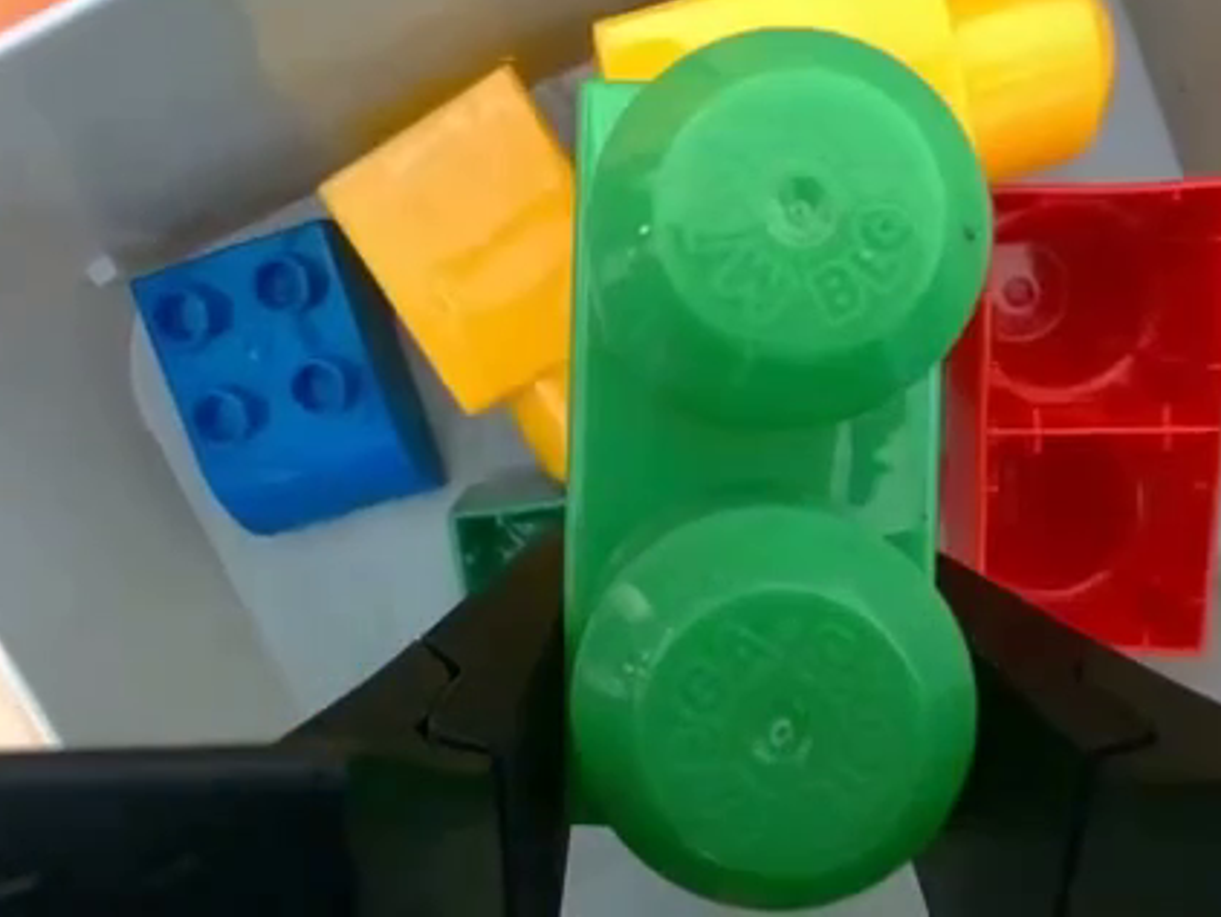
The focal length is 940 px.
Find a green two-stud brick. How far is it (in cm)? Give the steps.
Pixel: (773, 455)
Edges: (570, 461), (937, 471)
Size in pixels = sqrt((937 - 570)**2 + (471 - 461)**2) = 367 px
Real size ~ 2.9 cm
Depth = focal length * real size / size in pixels = 940 * 2.9 / 367 = 7.4 cm
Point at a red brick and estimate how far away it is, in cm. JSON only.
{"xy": [1109, 397], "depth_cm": 12.9}
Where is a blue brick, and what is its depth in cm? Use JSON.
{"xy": [270, 374], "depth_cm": 14.1}
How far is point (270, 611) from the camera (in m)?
0.171
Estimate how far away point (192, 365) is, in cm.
14.1
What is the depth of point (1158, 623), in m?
0.129
